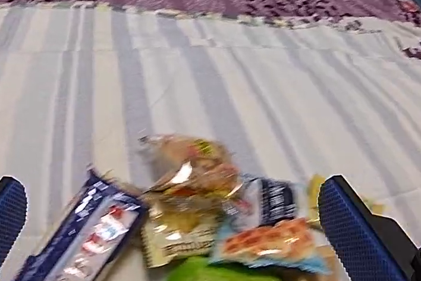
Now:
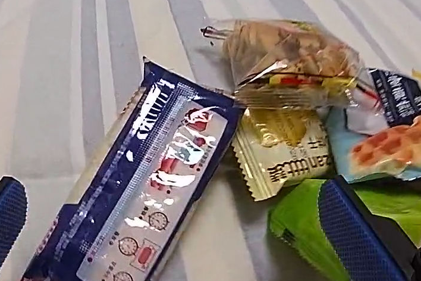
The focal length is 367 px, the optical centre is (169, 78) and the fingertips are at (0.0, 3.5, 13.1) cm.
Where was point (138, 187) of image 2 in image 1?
[74, 249]
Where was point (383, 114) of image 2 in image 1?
[259, 215]
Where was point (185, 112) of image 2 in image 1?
[109, 207]
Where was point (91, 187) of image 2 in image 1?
[46, 246]
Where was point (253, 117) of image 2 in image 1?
[158, 212]
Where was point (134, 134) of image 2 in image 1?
[75, 217]
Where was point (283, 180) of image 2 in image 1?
[172, 255]
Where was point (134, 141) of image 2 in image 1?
[75, 221]
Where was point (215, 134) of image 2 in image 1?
[127, 222]
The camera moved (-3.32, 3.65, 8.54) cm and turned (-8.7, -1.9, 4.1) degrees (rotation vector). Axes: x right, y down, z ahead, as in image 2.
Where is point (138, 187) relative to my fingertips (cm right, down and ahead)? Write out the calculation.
Match in image 1: (74, 249)
Lens distortion: too large to triangulate
Estimated depth: about 13.7 cm
Right of the camera = (x - centre x) * depth / focal length = (138 - 169) * 13.7 / 367 = -1.2 cm
Down from the camera = (y - centre y) * depth / focal length = (187 - 78) * 13.7 / 367 = 4.1 cm
Offset = (right, down, depth) - fingertips = (-1.2, 4.1, 13.7) - (0.0, 3.5, 13.1) = (-1.2, 0.6, 0.6) cm
If I closed now, would that point be between the fingertips? yes
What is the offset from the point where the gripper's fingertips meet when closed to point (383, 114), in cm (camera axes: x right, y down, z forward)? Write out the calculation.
Match in image 1: (259, 215)
Lens distortion: too large to triangulate
Estimated depth: about 16.8 cm
Right of the camera: about 11.2 cm
Down from the camera: about 1.9 cm
Offset = (right, down, depth) - fingertips = (11.2, 1.9, 16.8) - (0.0, 3.5, 13.1) = (11.2, -1.6, 3.7) cm
If I closed now, would that point be between the fingertips? no
